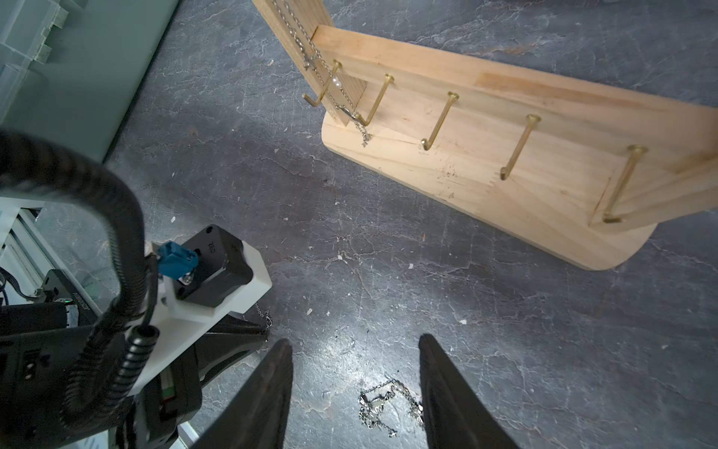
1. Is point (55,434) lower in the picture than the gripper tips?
yes
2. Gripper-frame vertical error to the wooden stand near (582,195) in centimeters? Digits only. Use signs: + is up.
+2.3
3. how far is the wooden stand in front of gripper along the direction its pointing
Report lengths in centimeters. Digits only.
10.0
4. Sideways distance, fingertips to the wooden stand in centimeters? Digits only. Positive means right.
+15.7
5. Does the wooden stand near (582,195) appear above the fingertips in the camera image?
yes
